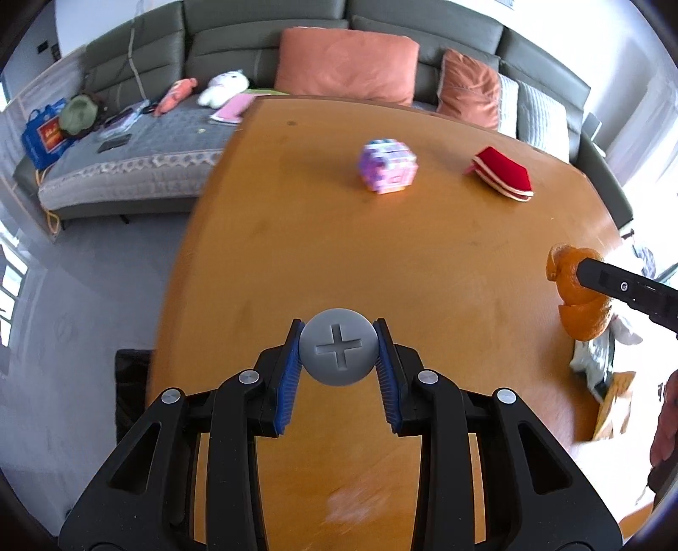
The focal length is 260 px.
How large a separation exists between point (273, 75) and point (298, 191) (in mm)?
967

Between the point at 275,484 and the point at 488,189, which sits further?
the point at 488,189

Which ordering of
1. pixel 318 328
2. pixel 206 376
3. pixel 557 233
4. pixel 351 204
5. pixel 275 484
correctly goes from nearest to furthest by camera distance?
1. pixel 318 328
2. pixel 275 484
3. pixel 206 376
4. pixel 351 204
5. pixel 557 233

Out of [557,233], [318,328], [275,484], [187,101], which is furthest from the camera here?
[187,101]

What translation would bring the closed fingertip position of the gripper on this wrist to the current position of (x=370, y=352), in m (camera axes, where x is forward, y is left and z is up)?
(-0.035, -0.012, 0.004)

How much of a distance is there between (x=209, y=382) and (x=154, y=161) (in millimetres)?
799

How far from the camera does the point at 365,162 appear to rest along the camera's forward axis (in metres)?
0.237

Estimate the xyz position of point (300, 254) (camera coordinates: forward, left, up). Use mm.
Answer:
(207, 31, 13)

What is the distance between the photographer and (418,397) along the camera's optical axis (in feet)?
0.227

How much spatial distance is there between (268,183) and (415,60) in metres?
1.009

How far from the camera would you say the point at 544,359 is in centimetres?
18.1

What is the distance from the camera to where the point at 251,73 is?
82.0 centimetres

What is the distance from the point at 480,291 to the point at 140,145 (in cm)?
105.2

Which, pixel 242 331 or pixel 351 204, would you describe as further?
pixel 351 204

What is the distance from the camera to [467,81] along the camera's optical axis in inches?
30.50

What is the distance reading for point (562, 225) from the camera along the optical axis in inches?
10.92

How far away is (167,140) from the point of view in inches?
25.87

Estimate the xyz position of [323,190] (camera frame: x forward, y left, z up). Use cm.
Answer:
(24.3, 1.6, 7.7)

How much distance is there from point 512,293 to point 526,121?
3.836ft

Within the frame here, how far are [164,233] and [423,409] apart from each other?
4.055ft

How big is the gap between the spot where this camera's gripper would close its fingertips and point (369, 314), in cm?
6.2

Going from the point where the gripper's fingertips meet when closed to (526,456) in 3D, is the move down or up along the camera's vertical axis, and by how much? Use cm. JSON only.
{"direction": "down", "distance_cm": 1.6}

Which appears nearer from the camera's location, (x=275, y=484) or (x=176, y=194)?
(x=275, y=484)

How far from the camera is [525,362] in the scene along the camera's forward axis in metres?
0.180

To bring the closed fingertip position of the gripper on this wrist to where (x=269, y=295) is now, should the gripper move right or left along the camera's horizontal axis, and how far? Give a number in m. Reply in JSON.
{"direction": "left", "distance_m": 0.052}

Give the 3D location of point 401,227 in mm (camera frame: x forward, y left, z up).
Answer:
(232, -55, 40)

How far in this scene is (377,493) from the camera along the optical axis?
0.127 metres
